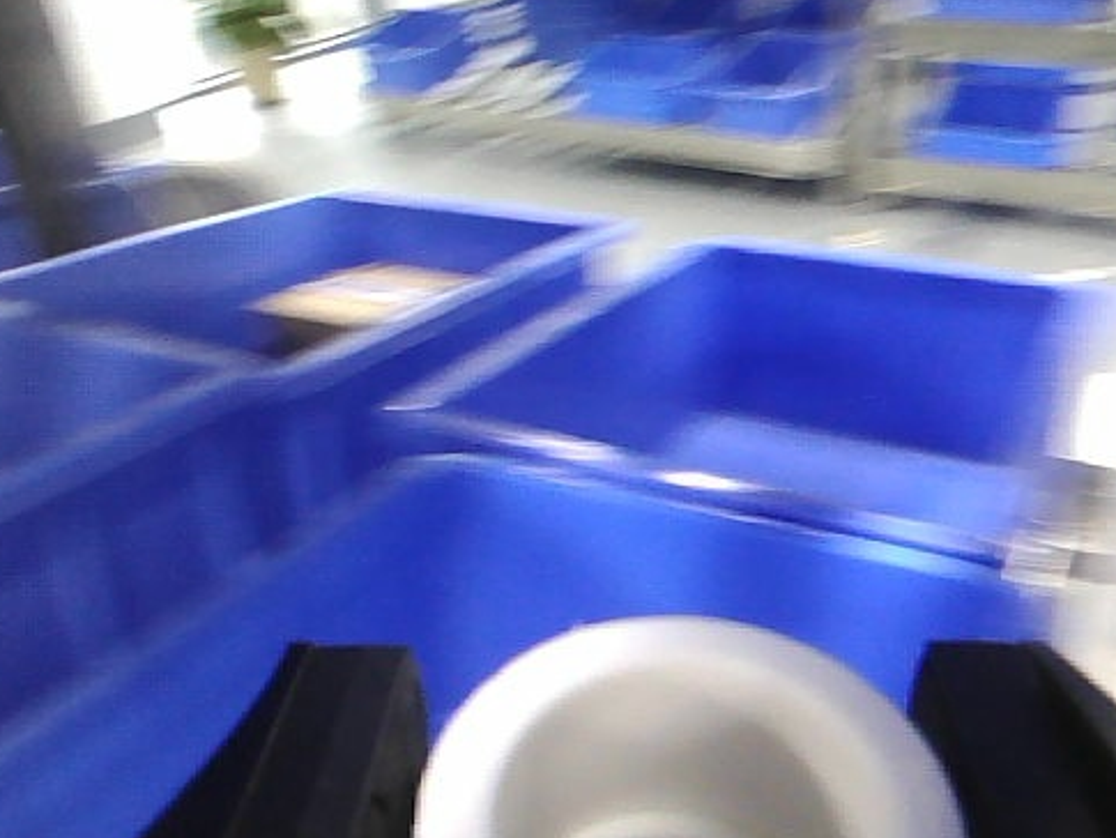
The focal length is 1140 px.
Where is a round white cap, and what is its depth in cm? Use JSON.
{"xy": [686, 797], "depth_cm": 11.3}
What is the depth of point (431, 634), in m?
0.580
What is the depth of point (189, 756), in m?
0.431
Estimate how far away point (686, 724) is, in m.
0.113
